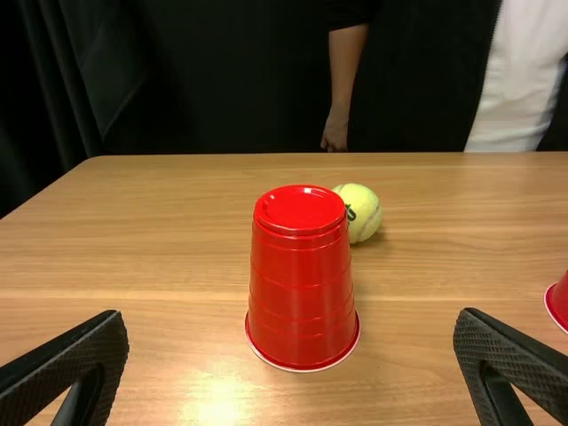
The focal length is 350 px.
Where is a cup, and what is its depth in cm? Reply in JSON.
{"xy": [303, 319], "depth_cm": 23.4}
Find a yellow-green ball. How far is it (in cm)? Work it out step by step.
Location: (361, 201)
Edge pixels: (352, 182), (370, 236)
Size in pixels = sqrt((370 - 352)^2 + (236 - 182)^2) = 57 px
True size: about 6.0 cm
Depth = focal length * true size / size in pixels = 350 * 6.0 / 57 = 36.8 cm
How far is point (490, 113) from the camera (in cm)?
61.2
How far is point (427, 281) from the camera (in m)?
0.329
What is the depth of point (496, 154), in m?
0.592
